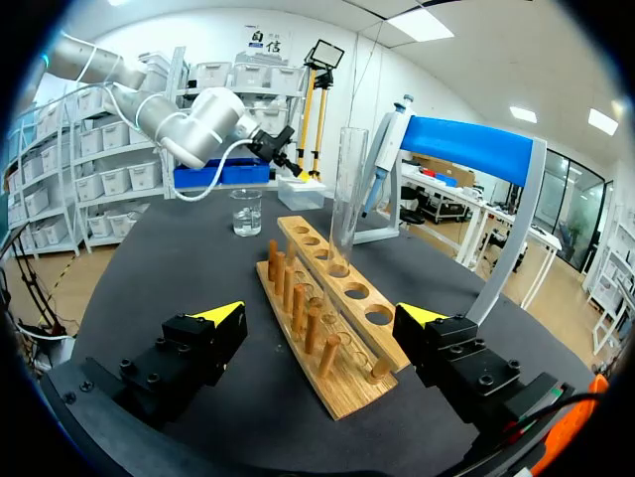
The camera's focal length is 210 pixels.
**Question:** Estimate the real-world distance between the point at (222, 265) and the point at (355, 72). No need to be exact. Write numbers in words.
**Answer:** one hundred thirteen inches

**Question:** Find which of the point at (355, 72) and the point at (470, 299) lies farther from the camera.
**Answer:** the point at (355, 72)

**Question:** How far away from the viewer does the point at (452, 112) sit? No need to be exact. Write numbers in words.
**Answer:** one hundred twenty-six inches

